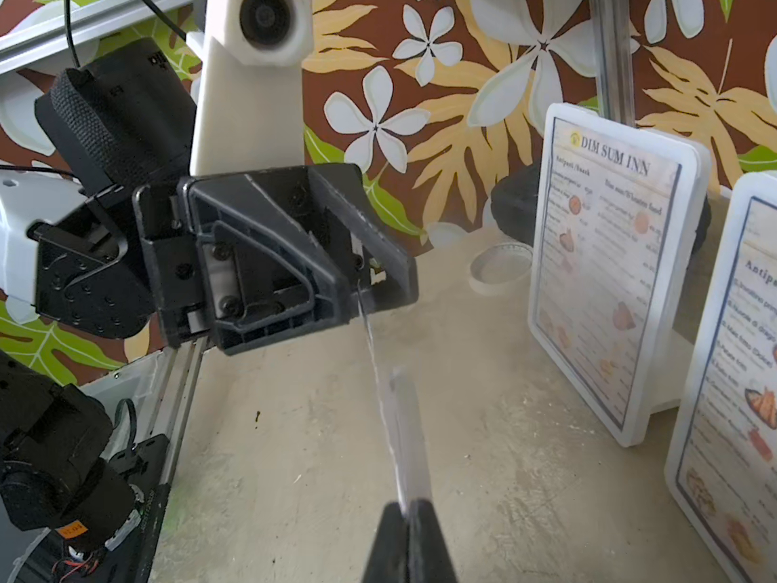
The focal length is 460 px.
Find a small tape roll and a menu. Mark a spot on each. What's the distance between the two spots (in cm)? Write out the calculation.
Small tape roll: pixel (499, 269), depth ≈ 59.7 cm
Menu: pixel (612, 184), depth ≈ 32.7 cm
Gap in the image plane ≈ 6.3 cm
Depth gap = 59.7 - 32.7 = 27.0 cm
Total distance = sqrt(gap in the image plane^2 + depth gap^2) = sqrt(6.3^2 + 27.0^2) = 27.7 cm
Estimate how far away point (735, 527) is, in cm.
26.6
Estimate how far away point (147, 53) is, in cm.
22.6
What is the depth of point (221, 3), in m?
0.164
